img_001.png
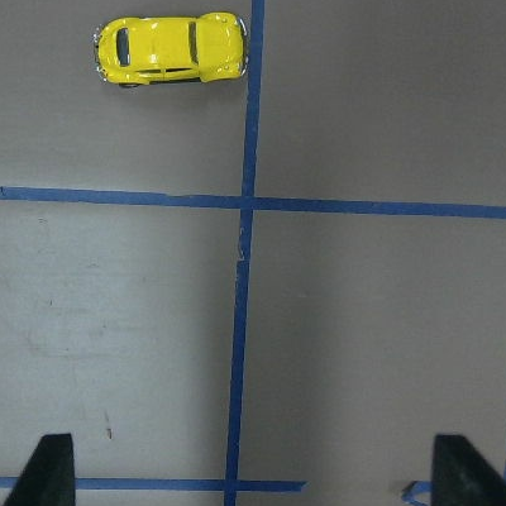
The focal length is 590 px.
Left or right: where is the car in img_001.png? left
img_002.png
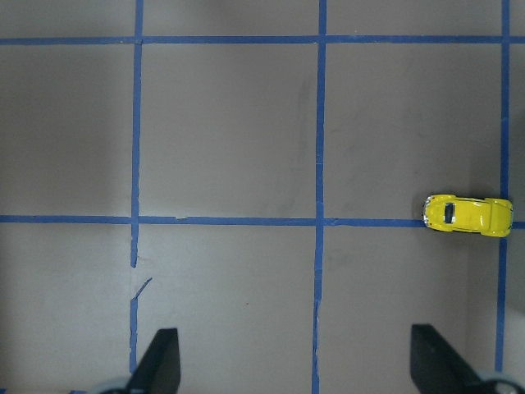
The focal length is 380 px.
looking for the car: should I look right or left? right
